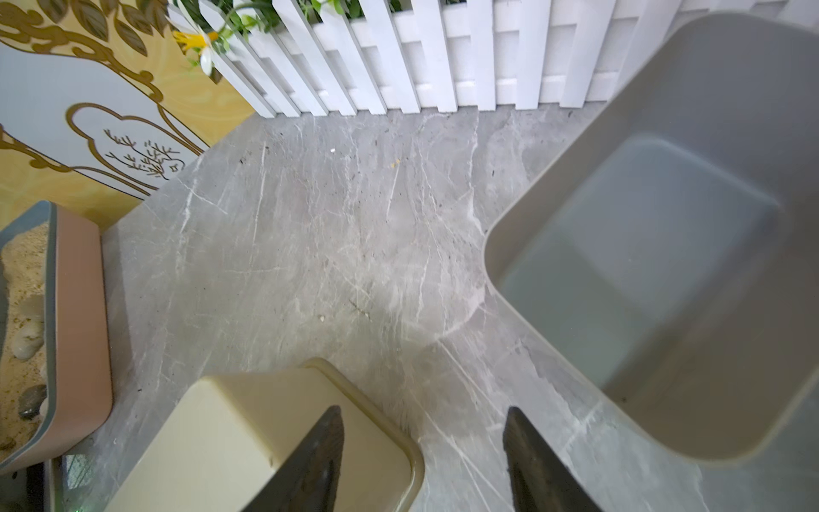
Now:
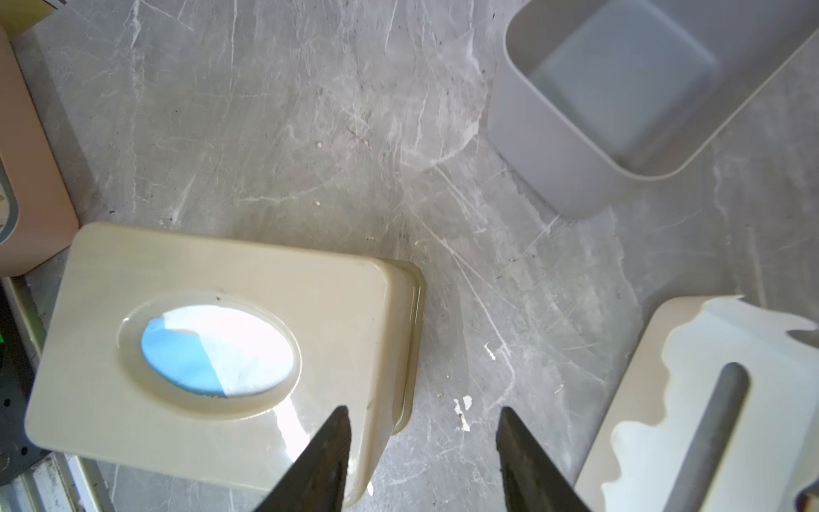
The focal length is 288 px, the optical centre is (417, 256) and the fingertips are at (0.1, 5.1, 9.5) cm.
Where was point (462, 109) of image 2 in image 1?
[466, 274]
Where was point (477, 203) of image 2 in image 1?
[489, 389]
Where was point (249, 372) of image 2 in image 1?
out of view
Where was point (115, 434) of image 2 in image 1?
out of view
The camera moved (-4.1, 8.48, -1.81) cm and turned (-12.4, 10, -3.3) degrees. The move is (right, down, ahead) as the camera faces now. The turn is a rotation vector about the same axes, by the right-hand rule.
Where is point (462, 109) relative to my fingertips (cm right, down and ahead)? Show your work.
In image 1: (466, 274)
Lens distortion: small, but non-square pixels can throw off triangulation
Depth by eye ≈ 25.4 cm
Right of the camera ≈ 4.0 cm
Down from the camera ≈ -12.1 cm
Offset = (right, down, depth) - fingertips = (4.0, -12.1, 25.4) - (0.1, 5.1, 9.5) = (3.9, -17.2, 15.9) cm
Between the fingers? no
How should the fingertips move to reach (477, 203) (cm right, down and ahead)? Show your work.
In image 1: (489, 389)
Lens distortion: small, but non-square pixels can throw off triangulation
Depth by eye ≈ 24.2 cm
Right of the camera ≈ 5.0 cm
Down from the camera ≈ -4.2 cm
Offset = (right, down, depth) - fingertips = (5.0, -4.2, 24.2) - (0.1, 5.1, 9.5) = (4.9, -9.3, 14.7) cm
Between the fingers? no
